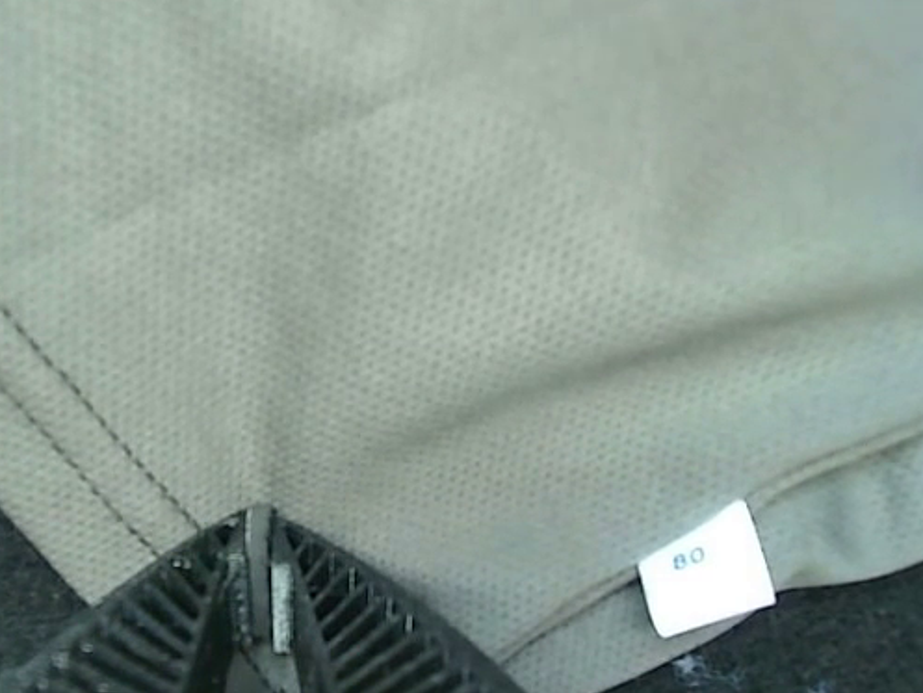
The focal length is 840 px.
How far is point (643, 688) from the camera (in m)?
0.161
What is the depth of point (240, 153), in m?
0.137
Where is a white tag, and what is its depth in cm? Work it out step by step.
Pixel: (704, 580)
Endpoints: (644, 588), (762, 550)
Span in pixels = sqrt((762 - 644)^2 + (588 - 550)^2) = 124 px
True span ≈ 2.2 cm
Distance from the camera = focal length * true span / span in pixels = 840 * 2.2 / 124 = 14.9 cm
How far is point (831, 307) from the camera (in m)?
0.147
